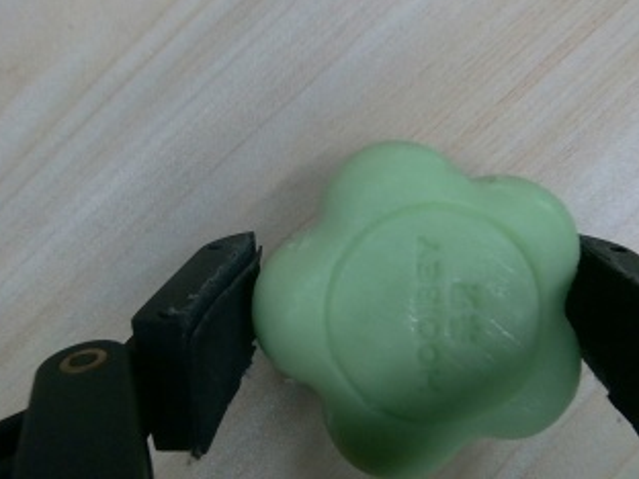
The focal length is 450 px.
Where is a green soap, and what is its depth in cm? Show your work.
Location: (410, 295)
Endpoints: (254, 310), (562, 310)
Size in the image = 562 - 254 = 308 px
True size ≈ 5.3 cm
Distance = focal length * true size / size in the image = 450 * 5.3 / 308 = 7.7 cm
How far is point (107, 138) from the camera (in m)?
0.11
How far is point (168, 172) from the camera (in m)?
0.11
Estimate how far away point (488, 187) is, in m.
0.07
